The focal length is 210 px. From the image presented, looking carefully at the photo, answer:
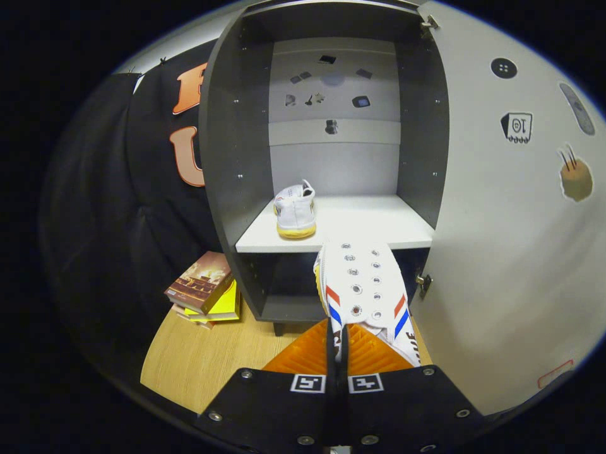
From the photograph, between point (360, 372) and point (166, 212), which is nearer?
point (360, 372)

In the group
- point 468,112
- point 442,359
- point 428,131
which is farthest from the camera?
point 428,131

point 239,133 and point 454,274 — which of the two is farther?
point 239,133

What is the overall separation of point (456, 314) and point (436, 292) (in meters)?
0.071

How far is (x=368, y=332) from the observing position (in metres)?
0.112

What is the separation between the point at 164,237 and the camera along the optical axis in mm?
829

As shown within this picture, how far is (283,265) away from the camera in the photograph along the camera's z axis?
56.9cm

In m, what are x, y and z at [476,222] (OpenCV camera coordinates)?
(0.213, -0.010, 0.191)

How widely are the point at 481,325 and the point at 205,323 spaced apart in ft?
2.026

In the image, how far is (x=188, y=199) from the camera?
30.05 inches

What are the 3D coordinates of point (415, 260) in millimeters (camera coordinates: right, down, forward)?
(234, 80, 384)

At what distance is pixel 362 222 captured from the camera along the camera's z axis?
1.268ft

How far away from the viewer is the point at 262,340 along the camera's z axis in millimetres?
457

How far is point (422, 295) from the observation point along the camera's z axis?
1.100ft

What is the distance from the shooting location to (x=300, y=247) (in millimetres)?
321

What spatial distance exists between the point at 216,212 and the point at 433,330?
437 mm

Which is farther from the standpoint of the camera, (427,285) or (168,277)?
(168,277)

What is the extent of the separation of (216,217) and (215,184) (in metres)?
0.057

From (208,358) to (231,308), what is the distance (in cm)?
18.3

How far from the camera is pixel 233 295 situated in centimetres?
54.1

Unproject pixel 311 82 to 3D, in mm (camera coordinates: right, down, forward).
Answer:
(-1, -438, 416)

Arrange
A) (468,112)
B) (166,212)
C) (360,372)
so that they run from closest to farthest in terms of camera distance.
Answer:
1. (360,372)
2. (468,112)
3. (166,212)

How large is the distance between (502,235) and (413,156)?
1.027 feet
